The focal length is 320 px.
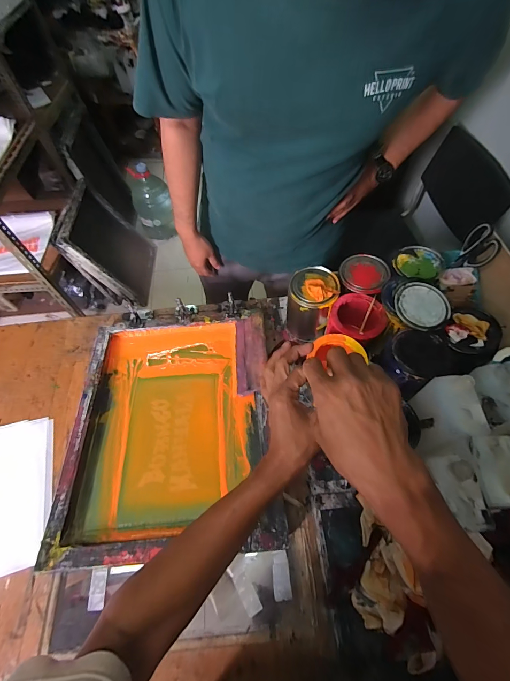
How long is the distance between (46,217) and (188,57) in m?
1.408

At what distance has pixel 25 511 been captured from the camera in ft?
1.992

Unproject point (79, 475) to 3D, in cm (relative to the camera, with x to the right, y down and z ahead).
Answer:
(-32.7, 25.1, 59.4)

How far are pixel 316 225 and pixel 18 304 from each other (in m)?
1.783

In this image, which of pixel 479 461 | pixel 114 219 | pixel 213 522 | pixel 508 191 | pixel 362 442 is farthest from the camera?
pixel 114 219

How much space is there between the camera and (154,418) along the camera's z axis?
0.663 meters

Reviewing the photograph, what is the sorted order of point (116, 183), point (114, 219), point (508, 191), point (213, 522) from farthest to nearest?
point (116, 183), point (114, 219), point (508, 191), point (213, 522)

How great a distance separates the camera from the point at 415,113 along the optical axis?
63.3 centimetres

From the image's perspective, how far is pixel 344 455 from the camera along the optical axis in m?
0.277

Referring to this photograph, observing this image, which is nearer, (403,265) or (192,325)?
(403,265)

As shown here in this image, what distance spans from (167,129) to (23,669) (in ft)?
2.617

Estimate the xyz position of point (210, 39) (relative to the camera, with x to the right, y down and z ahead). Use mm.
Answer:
(-60, -406, 430)

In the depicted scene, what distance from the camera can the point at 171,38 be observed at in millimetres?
474

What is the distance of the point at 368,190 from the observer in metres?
0.728

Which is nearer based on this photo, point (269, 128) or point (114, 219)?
point (269, 128)

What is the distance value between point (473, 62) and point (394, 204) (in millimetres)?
684

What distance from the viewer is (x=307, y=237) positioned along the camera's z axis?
0.749 metres

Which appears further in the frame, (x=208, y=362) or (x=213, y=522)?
(x=208, y=362)

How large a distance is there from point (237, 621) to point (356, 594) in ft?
0.652

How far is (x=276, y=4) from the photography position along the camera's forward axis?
377 millimetres

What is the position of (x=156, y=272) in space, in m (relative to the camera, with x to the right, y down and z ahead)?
(-0.589, -0.404, 1.903)

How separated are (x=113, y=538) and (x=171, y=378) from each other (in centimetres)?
31.4

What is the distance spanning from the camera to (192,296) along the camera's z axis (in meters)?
1.909
